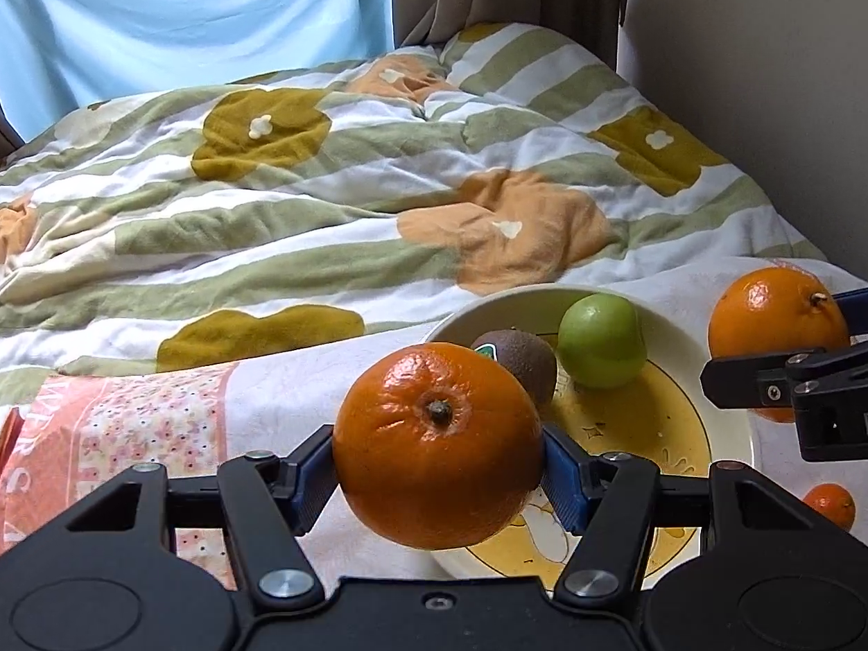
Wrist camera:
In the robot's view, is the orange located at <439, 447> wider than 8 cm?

No

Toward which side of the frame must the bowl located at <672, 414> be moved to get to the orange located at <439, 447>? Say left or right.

Left

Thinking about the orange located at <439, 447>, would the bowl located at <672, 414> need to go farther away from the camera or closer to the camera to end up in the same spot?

Closer

